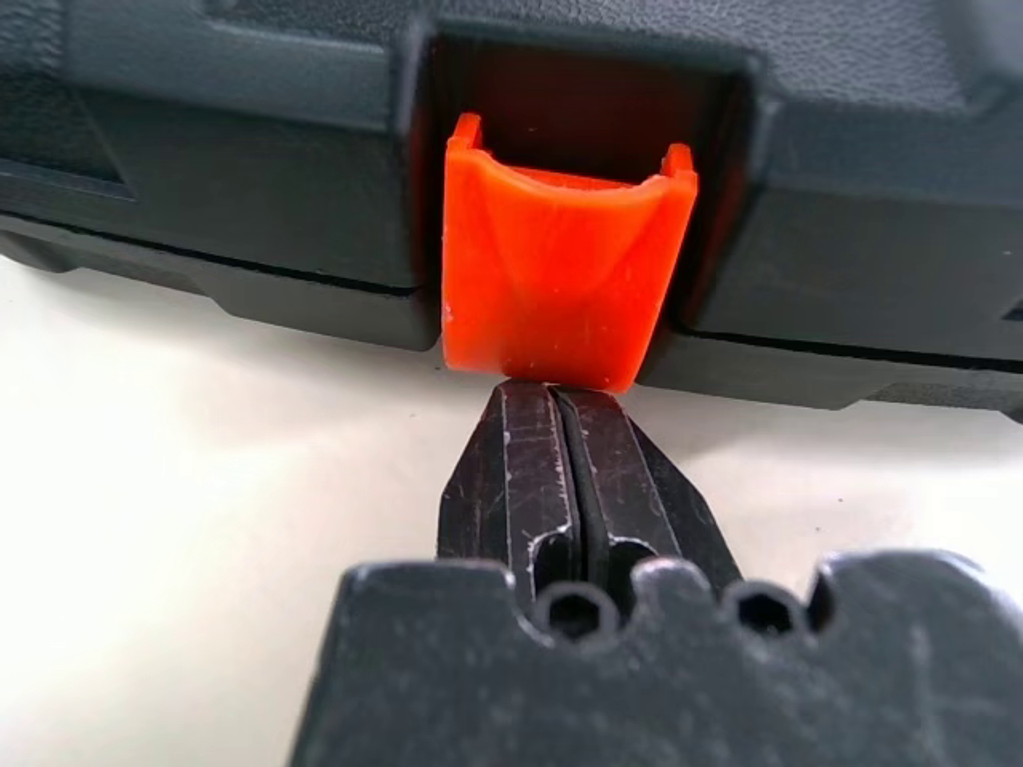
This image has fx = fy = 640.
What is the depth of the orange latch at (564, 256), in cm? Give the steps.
Actual size ≈ 2.5 cm
Opposite edges: (441, 238), (673, 272)
Size in pixels = sqrt((673 - 441)^2 + (272 - 238)^2) = 234 px
Depth = focal length * actual size / size in pixels = 640 * 2.5 / 234 = 6.8 cm
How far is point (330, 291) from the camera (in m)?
0.086
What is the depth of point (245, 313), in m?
0.108
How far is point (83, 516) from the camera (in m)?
0.103
